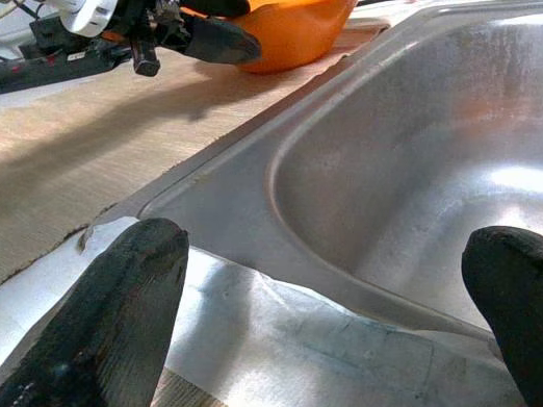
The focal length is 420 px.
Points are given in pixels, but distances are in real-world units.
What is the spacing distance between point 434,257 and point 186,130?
24.6cm

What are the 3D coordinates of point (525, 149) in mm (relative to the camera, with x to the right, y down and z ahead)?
(255, -54, 398)

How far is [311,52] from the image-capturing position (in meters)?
0.343

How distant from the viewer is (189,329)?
0.123 meters

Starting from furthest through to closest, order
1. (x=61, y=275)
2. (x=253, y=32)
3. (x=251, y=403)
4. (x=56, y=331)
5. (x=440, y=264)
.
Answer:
(x=440, y=264) → (x=253, y=32) → (x=61, y=275) → (x=251, y=403) → (x=56, y=331)

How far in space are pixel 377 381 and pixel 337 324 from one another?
21 millimetres

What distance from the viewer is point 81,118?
36.7 centimetres

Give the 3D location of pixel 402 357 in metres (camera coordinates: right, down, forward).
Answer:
(0.031, 0.037, 0.098)

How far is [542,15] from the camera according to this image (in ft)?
1.117

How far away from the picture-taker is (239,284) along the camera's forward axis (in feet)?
0.439

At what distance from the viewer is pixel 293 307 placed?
0.121 metres

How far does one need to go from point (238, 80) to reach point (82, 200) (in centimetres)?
18.6

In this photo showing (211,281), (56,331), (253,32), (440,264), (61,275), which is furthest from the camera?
(440,264)

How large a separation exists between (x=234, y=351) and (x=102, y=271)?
50mm

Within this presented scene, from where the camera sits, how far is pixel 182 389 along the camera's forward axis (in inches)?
4.20

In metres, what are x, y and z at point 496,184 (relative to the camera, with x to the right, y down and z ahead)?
(0.232, -0.019, 0.412)

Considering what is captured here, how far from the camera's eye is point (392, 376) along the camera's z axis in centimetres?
9.3

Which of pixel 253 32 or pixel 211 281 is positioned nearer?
pixel 211 281

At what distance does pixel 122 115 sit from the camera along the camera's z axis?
344 mm

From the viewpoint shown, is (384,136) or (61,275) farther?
(384,136)

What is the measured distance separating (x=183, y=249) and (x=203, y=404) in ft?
0.127

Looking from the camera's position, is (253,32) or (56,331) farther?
(253,32)

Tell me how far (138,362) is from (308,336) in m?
0.050
